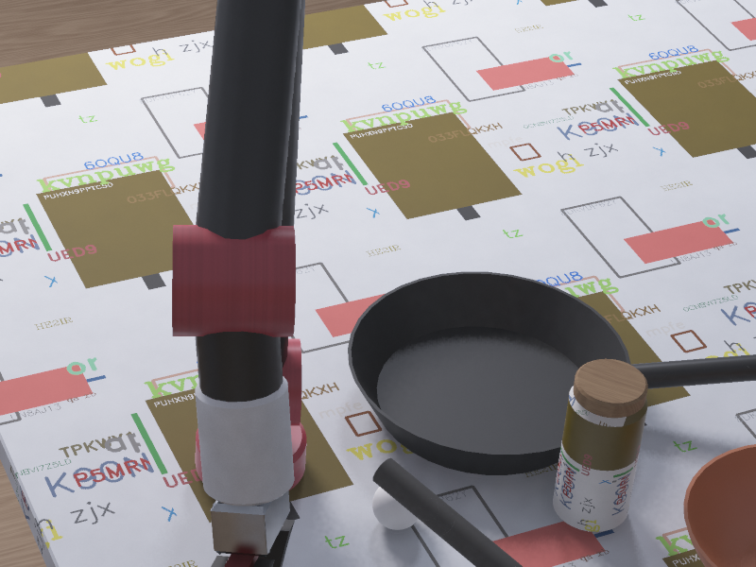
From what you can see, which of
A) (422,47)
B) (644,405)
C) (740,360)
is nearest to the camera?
(644,405)

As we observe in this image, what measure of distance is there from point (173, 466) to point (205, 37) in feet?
2.21

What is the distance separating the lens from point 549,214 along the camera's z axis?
1962 millimetres

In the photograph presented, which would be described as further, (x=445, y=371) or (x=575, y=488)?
(x=445, y=371)

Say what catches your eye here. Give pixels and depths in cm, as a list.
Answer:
- pan [492,368]: 176.7 cm

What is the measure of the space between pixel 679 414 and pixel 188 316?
64.6 cm

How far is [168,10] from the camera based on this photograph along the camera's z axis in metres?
3.88

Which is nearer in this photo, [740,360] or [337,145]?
[740,360]

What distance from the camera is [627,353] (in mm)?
1729

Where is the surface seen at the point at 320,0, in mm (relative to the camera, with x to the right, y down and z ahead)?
(-111, -549, 3945)

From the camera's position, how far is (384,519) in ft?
5.21

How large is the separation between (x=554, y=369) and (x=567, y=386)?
2.5cm

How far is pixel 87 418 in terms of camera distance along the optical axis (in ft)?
5.55

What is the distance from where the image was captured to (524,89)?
2.14m

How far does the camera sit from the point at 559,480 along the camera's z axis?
5.273 feet

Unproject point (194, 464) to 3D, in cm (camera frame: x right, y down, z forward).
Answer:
(-15.0, 14.7, 165.4)

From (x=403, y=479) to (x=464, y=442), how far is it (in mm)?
218

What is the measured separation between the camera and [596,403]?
5.042 ft
